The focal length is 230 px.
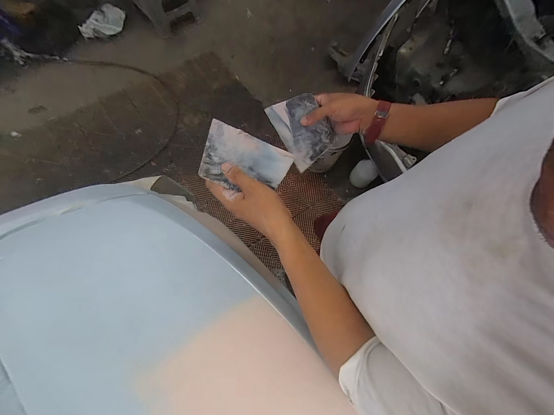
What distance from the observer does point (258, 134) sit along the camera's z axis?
1849 mm

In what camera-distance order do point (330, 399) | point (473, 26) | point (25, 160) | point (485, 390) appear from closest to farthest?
point (485, 390) < point (330, 399) < point (473, 26) < point (25, 160)

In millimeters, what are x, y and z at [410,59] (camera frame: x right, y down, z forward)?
(537, -593, 930)

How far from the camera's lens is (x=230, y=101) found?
1698mm

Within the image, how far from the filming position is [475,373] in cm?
15.4

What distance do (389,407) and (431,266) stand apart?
14.2 centimetres

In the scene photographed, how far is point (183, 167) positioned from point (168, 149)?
154mm

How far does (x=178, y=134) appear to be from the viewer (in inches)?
63.97

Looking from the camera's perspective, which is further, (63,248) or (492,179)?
(63,248)

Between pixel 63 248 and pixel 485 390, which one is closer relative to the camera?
pixel 485 390

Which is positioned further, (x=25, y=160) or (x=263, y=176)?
(x=25, y=160)

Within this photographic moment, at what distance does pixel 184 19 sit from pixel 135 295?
2.39 meters

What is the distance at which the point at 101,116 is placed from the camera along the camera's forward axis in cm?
172.5

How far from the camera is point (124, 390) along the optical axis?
37.4 centimetres

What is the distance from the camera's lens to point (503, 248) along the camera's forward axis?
16.4cm

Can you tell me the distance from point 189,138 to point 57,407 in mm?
1569

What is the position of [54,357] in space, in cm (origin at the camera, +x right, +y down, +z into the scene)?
(-34.7, 23.4, 36.3)

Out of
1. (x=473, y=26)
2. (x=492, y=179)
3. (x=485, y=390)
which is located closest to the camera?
(x=485, y=390)

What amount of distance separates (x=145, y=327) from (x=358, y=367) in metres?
0.37

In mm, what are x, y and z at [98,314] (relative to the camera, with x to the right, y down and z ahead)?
(-318, 191, 415)

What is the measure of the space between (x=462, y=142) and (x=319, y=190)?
135.8 cm

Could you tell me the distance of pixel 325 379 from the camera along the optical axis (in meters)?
0.38

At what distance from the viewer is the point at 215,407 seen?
34.4 centimetres
